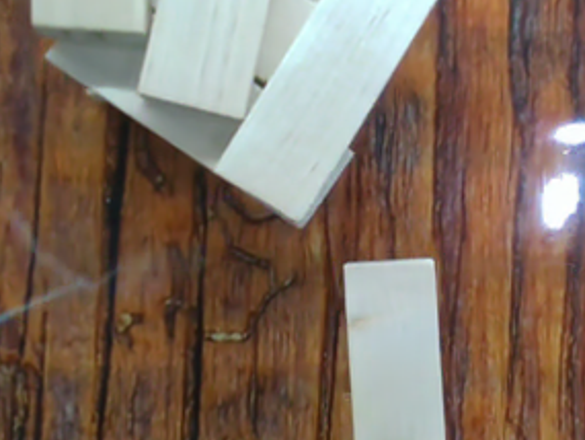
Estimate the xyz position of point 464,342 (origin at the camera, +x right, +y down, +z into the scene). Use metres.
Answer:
(0.061, 0.043, 0.323)

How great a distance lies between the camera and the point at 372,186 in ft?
1.051

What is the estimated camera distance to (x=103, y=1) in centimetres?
22.5

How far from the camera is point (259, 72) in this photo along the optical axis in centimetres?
24.1

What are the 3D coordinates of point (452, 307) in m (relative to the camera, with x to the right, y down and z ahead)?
(0.056, 0.031, 0.323)

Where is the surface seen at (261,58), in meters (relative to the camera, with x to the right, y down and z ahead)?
(-0.008, -0.041, 0.240)

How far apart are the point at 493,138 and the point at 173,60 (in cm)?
13.7

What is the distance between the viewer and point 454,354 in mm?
323

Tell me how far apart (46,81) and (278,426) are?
13.6 centimetres

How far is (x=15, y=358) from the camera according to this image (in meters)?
0.313

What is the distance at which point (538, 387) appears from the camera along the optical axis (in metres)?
0.325

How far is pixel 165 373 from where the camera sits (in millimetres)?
316

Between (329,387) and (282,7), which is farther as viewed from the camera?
(329,387)

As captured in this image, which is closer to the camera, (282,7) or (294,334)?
(282,7)

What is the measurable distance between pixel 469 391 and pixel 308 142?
0.444 feet

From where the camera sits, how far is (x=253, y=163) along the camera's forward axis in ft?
0.757

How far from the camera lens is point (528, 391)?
1.067 ft

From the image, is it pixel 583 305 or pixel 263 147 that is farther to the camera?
pixel 583 305

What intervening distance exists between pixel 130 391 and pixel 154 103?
11.4 centimetres

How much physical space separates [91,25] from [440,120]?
0.138 m

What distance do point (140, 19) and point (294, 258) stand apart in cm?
11.6
